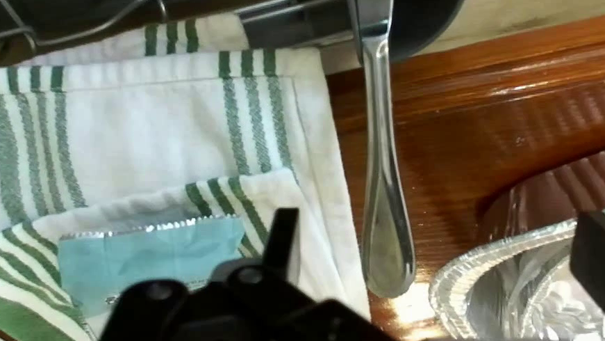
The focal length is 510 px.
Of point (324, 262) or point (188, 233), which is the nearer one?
point (188, 233)

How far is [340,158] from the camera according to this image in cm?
26.9

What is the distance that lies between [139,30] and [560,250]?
0.818 feet

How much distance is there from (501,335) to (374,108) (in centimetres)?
18.5

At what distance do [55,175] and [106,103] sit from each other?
0.047 meters

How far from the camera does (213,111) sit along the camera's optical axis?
0.263 meters

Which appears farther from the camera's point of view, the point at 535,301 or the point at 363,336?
the point at 535,301

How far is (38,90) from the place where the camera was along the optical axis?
0.275 m

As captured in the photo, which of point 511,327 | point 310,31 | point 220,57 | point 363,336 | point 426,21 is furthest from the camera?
point 511,327

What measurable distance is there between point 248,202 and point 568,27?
0.623 feet

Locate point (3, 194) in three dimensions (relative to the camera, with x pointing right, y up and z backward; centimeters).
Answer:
(-16.0, -1.3, -28.6)

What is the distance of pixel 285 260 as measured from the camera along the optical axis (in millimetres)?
127

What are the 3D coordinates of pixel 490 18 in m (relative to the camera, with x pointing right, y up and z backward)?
(0.147, 0.119, -0.390)

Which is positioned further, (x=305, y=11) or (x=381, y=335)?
(x=305, y=11)

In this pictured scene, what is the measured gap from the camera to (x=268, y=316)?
10.0 centimetres

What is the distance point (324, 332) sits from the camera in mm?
89

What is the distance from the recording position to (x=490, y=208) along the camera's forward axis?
0.967ft

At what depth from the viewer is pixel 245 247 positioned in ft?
0.995

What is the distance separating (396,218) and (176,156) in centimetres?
12.0

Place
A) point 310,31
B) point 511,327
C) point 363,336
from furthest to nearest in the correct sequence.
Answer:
point 511,327 → point 310,31 → point 363,336

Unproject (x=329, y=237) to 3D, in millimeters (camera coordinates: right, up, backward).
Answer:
(17, -41, -310)

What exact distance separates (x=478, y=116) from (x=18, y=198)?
0.815ft

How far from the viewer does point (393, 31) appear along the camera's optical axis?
0.233m
